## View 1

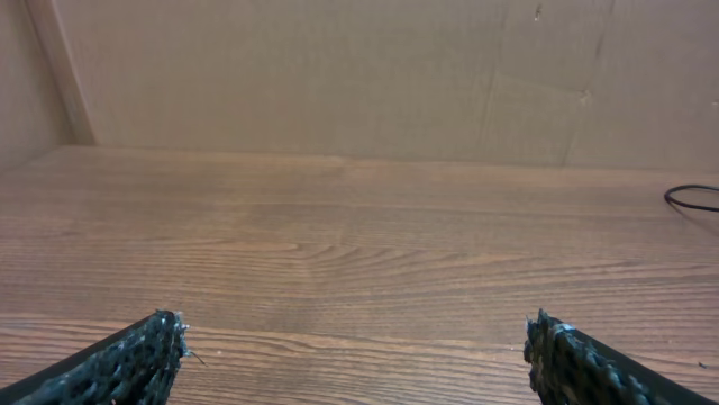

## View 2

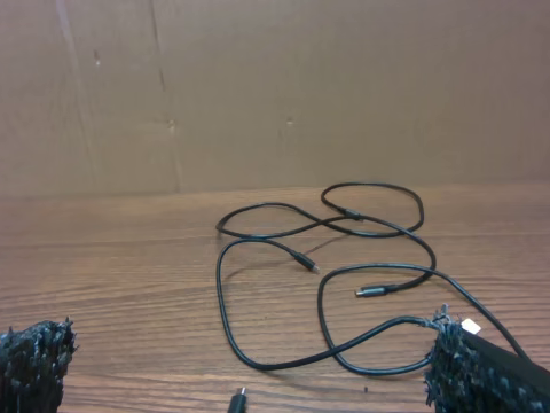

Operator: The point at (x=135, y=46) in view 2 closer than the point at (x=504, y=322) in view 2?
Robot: no
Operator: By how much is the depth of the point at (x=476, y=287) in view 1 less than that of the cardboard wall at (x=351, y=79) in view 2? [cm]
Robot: 20.9 centimeters
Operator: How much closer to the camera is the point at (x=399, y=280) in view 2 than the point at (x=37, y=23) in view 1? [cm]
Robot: 15.6 centimeters
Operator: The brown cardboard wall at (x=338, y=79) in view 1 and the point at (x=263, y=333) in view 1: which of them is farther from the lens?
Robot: the brown cardboard wall at (x=338, y=79) in view 1
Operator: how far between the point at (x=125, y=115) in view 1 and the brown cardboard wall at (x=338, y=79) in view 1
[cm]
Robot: about 37.5 centimeters
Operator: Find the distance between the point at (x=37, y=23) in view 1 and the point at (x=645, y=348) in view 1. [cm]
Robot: about 87.2 centimeters
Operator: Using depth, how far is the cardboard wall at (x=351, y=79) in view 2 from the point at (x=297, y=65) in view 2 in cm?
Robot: about 8.3 centimeters
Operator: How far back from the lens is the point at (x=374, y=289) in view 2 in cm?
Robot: about 38.4 centimeters
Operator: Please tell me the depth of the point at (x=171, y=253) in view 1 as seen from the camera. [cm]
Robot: about 38.9 centimeters
